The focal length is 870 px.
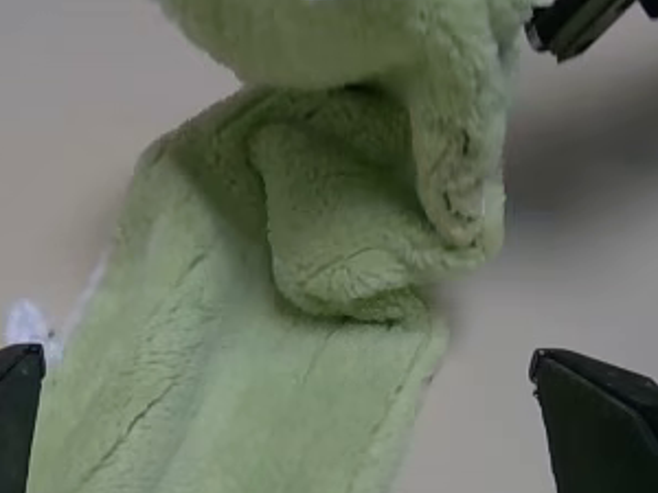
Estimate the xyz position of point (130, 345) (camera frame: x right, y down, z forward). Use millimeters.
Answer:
(-59, 30, 253)

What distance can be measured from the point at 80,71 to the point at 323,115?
0.188 m

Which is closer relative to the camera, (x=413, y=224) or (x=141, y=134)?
(x=413, y=224)

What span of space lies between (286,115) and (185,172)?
0.041 meters

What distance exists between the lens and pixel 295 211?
267 millimetres

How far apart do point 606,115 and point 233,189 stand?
151 mm

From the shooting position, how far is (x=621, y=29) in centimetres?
39.3

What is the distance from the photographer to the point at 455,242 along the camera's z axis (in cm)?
25.1

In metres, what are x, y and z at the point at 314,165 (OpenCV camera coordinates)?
(-0.005, -0.025, 0.271)

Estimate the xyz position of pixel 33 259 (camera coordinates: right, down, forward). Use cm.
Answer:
(-10.8, 0.5, 30.7)

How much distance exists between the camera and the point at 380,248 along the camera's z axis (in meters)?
0.256

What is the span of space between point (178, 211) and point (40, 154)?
0.109m

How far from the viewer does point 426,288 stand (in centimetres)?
28.4

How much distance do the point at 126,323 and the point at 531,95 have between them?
0.193 meters

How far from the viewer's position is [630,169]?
1.057ft

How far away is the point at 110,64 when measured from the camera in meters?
0.415

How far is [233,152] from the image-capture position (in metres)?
0.291

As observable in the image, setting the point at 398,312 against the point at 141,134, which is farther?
the point at 141,134

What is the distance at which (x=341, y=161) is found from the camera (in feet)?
0.889

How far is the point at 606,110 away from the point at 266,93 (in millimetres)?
140

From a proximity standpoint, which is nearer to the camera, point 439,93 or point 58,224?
point 439,93
